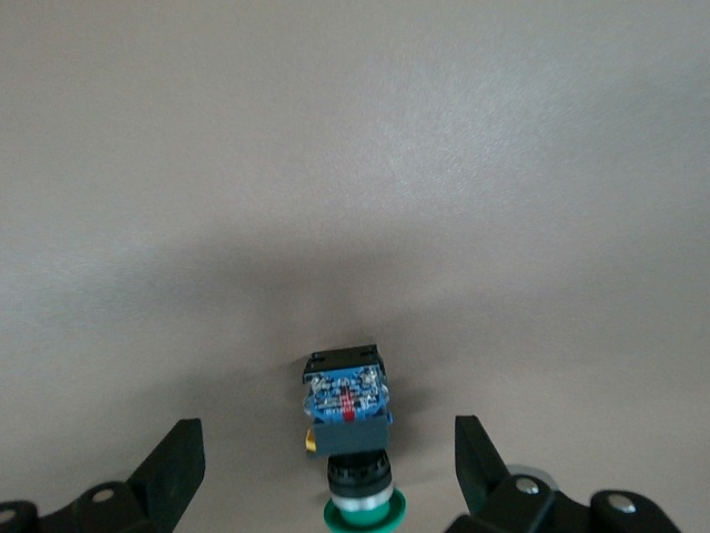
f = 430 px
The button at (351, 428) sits 7.1 inches from the camera.
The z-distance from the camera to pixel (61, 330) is 8.1 inches.
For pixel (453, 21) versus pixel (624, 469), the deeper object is pixel (624, 469).
